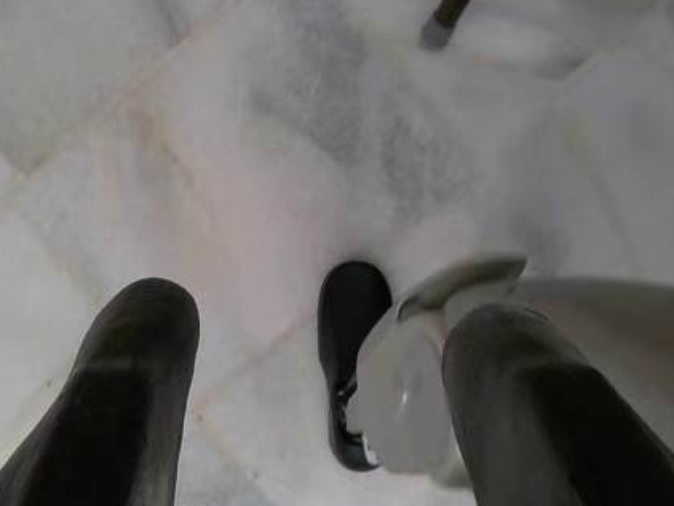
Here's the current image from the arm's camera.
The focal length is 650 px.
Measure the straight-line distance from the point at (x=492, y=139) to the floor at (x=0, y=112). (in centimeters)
It's about 46.8 cm.

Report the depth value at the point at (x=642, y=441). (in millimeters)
Close to 68 mm.

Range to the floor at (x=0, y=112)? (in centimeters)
Its depth is about 60.4 cm.

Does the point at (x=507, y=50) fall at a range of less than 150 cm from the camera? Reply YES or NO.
YES

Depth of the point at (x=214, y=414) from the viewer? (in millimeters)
Maybe 619 mm.

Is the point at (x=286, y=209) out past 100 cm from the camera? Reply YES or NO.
NO

